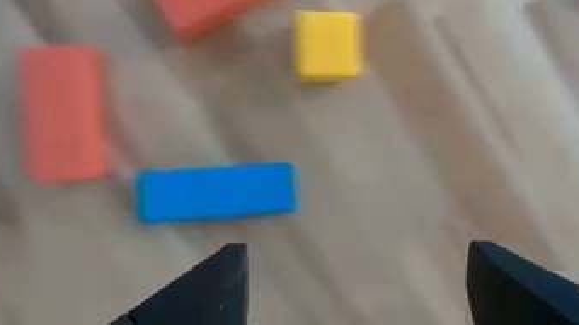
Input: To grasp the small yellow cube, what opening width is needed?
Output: around 3.3 cm
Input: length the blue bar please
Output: around 7.9 cm
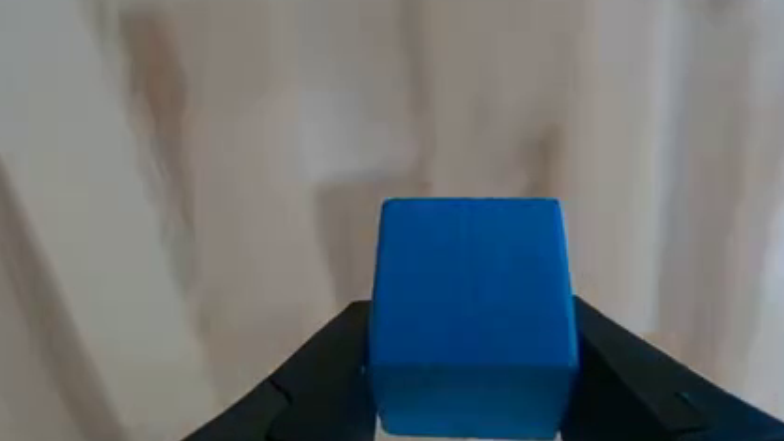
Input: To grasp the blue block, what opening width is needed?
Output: around 2.9 cm
